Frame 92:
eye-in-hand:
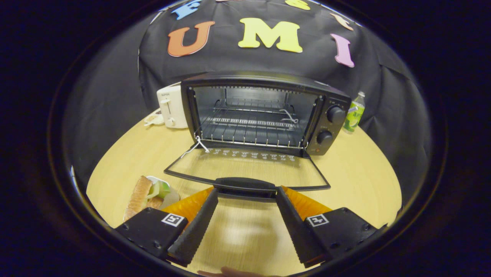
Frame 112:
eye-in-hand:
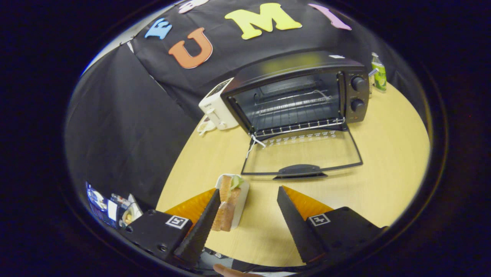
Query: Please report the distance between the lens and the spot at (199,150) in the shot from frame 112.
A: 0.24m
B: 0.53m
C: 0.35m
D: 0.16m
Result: B
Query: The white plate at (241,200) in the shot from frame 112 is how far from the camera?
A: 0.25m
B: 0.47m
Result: A
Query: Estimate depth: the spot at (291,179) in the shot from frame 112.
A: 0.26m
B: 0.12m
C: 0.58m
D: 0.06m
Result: A
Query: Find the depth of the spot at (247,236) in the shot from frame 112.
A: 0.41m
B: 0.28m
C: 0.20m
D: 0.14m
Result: C
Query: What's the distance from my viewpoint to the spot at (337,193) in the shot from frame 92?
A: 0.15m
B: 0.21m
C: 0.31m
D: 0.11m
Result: B
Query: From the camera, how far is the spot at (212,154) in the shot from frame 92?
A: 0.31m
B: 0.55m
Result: A
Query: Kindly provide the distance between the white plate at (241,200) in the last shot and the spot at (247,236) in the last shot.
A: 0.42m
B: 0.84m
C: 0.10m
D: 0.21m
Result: C
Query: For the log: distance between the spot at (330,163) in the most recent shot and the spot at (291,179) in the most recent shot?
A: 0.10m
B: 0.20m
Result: A
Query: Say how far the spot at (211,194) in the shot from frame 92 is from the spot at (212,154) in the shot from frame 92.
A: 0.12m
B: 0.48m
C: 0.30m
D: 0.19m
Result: D
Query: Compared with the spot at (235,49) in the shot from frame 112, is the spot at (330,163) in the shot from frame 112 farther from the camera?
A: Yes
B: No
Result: B
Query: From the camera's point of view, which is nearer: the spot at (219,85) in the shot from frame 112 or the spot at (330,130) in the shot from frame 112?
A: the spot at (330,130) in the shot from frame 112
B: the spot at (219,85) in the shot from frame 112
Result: A
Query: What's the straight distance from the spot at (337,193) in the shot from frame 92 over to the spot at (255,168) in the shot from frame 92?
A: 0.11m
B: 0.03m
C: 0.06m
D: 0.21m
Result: D
